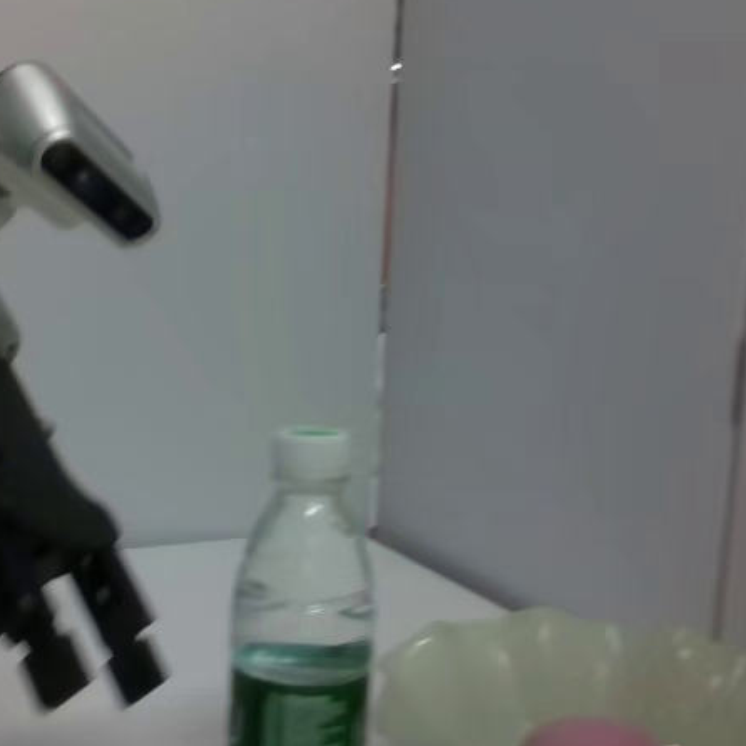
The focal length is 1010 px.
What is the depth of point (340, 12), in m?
0.88
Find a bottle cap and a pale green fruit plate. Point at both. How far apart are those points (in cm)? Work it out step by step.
Bottle cap: at (310, 452), depth ~ 40.1 cm
Pale green fruit plate: at (470, 686), depth ~ 52.5 cm
Difference in the image plane ~ 15.8 cm
Depth difference = 52.5 - 40.1 = 12.4 cm
Total distance = sqrt(difference in the image plane**2 + depth difference**2) = sqrt(15.8**2 + 12.4**2) = 20.1 cm
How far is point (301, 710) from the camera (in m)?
0.40
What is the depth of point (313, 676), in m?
0.40
